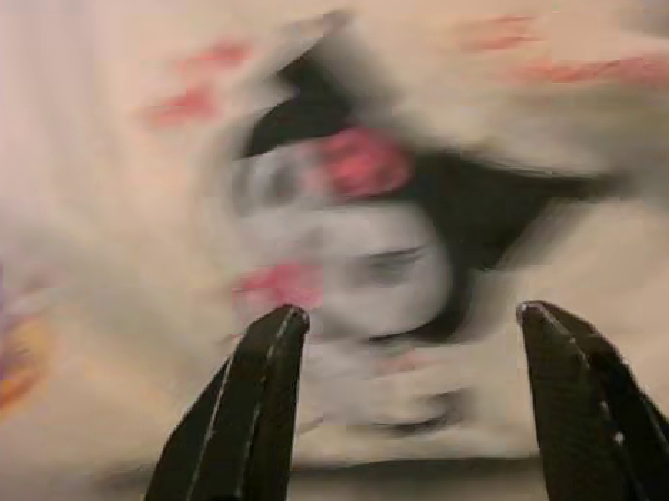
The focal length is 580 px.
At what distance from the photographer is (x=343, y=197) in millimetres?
293

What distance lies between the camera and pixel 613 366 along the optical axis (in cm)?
8.4

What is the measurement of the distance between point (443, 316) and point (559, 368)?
0.19 metres

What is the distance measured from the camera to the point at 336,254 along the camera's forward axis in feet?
0.94

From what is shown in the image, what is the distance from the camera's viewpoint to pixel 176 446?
0.250ft

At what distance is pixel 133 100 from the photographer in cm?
30.9

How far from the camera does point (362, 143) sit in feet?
1.01

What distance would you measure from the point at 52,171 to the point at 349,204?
0.14m

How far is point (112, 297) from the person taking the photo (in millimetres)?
286

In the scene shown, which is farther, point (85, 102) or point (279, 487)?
point (85, 102)

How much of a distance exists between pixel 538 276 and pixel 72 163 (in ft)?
0.76

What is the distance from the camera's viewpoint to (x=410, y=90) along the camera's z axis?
33.7 cm

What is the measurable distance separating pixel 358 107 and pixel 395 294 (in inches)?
4.24

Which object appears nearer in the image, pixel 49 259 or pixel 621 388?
pixel 621 388

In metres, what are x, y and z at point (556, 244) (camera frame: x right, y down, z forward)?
(0.111, -0.002, 0.287)

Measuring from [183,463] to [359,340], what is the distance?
0.708ft

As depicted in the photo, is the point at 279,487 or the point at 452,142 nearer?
the point at 279,487

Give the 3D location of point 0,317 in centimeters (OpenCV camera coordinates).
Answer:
(-15.4, 3.2, 28.3)

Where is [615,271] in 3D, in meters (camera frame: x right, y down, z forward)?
(0.137, 0.011, 0.278)

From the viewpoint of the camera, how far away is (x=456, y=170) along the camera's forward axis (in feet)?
1.00

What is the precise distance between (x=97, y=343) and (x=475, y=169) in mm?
207
